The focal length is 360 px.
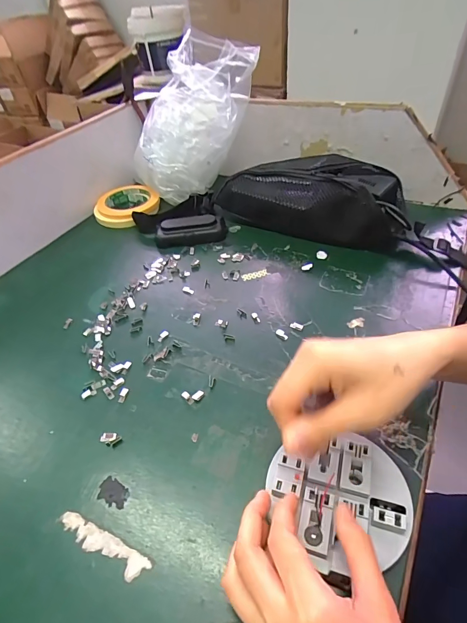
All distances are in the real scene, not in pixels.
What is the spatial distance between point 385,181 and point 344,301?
177mm

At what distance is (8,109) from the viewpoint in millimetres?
2163

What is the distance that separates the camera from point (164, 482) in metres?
0.30

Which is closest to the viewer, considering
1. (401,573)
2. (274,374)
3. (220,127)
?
(401,573)

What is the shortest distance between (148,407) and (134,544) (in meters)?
0.12

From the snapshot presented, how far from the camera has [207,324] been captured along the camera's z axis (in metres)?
0.42

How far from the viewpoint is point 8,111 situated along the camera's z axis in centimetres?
217.1

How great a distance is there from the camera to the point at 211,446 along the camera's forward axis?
1.052 ft

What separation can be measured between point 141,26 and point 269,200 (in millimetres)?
1344

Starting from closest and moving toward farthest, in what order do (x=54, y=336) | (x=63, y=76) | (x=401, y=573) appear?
(x=401, y=573)
(x=54, y=336)
(x=63, y=76)

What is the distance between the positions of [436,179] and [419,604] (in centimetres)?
51.5

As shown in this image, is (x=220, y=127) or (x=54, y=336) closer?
(x=54, y=336)

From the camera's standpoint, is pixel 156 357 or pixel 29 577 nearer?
pixel 29 577

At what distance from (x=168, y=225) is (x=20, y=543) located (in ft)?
1.35

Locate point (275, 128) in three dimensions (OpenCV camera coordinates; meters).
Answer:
(0.068, -0.300, 0.594)

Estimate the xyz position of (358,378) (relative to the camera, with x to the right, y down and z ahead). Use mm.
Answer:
(78, 42, 226)

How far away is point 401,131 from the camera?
1.682 feet

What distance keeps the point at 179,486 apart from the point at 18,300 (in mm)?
344

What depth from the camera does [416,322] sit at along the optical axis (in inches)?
15.66

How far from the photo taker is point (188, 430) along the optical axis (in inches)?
13.04

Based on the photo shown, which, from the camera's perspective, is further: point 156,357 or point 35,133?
point 35,133

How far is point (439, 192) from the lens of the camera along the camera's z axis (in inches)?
21.23

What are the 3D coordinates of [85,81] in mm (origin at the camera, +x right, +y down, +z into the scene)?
(-737, -1145, 1800)
